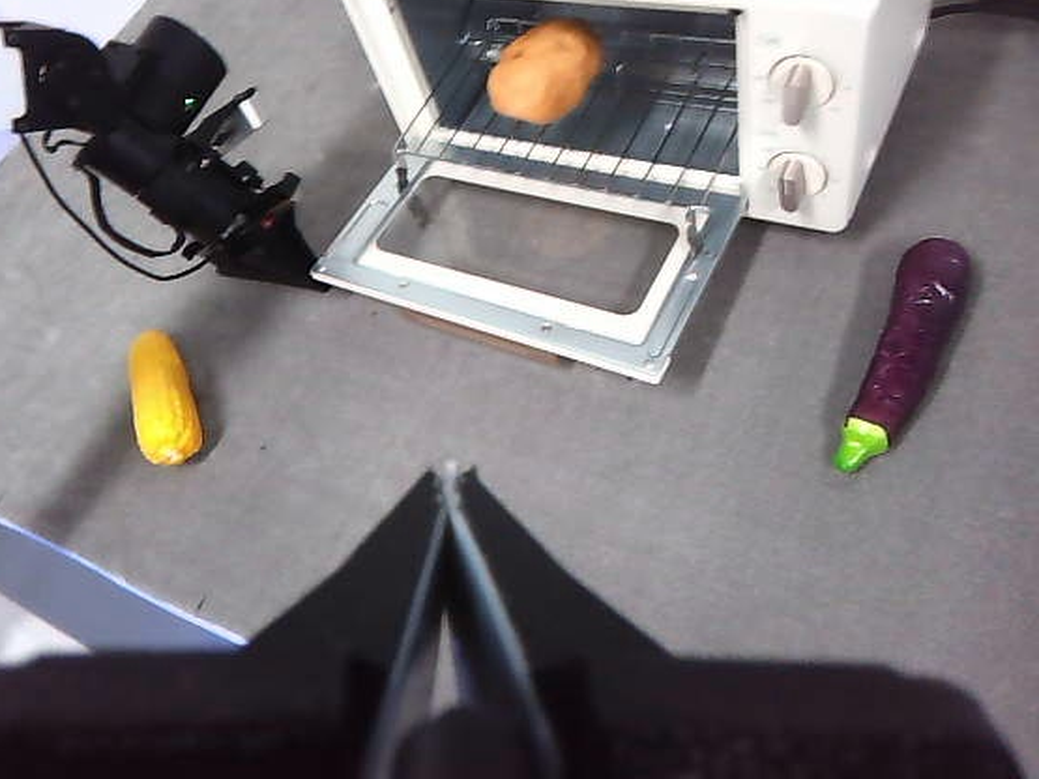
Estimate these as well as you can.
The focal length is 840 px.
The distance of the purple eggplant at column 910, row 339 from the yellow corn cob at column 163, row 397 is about 51 centimeters.
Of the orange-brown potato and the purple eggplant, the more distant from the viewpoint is the orange-brown potato.
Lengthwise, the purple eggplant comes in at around 15 centimeters.
